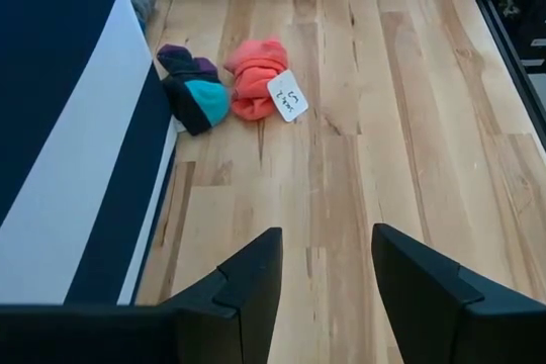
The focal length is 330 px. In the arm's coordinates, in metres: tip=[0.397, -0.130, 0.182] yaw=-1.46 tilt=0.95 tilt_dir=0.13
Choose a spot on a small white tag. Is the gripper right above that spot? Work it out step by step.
Small white tag: pixel (287, 98)
Where the gripper would land: (320, 337)
Offset right in the picture: about -0.030 m
Offset up in the picture: about 0.241 m
Picture right, in the arm's axes = (cos(yaw), sin(yaw)) = (cos(-1.46), sin(-1.46)) = (0.111, -0.994)
Picture up, in the arm's axes = (-sin(yaw), cos(yaw)) = (0.994, 0.111)
Move = offset right * picture right + offset up * picture up = -0.030 * (0.111, -0.994) + 0.241 * (0.994, 0.111) = (0.236, 0.057) m
New position = tip + move = (0.397, -0.130) + (0.236, 0.057) = (0.633, -0.073) m
Distance to move = sqrt(0.236^2 + 0.057^2) = 0.243 m
Lined up (within 0.02 m)? 0.243 >= 0.02, so no
